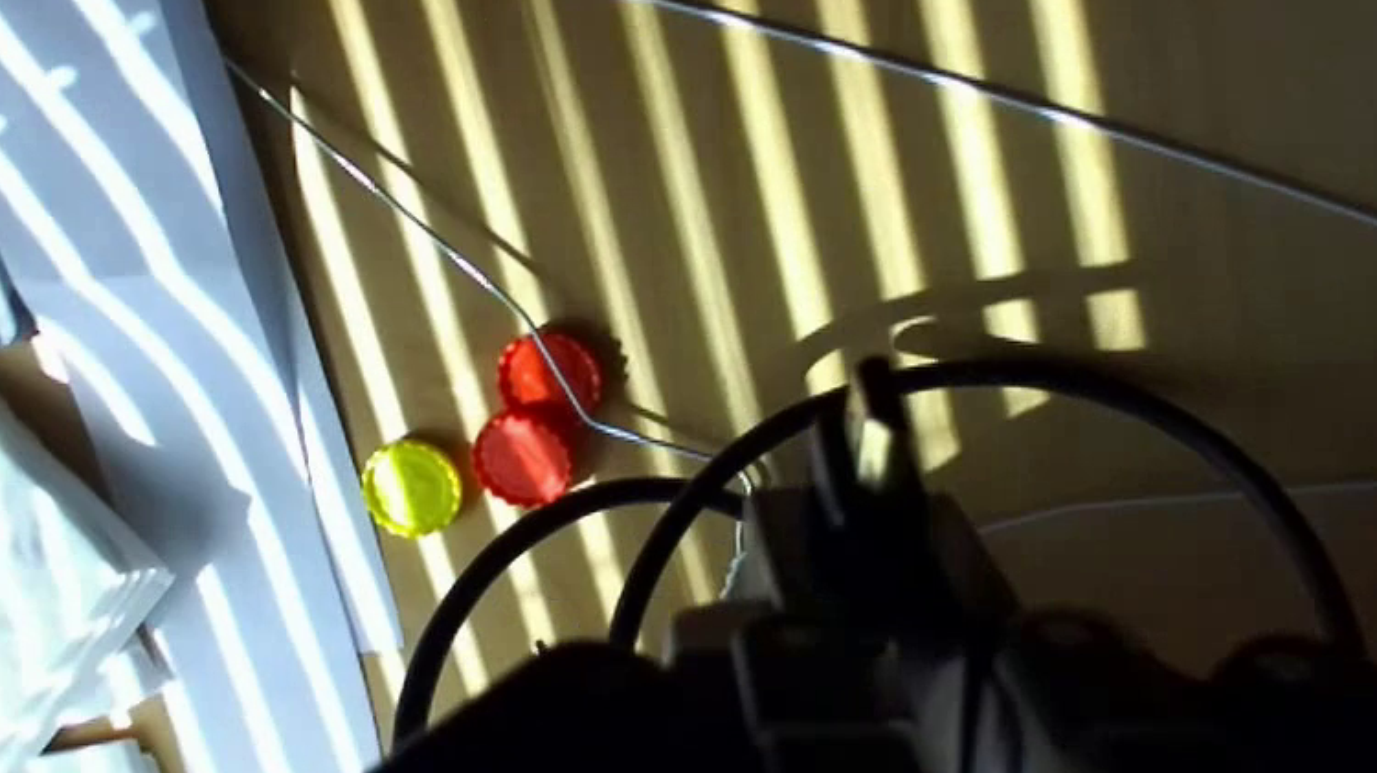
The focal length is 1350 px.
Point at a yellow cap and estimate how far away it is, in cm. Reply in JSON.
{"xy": [410, 469], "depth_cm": 41.5}
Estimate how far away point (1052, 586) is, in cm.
39.5
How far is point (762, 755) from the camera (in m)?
0.103
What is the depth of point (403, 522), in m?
0.421
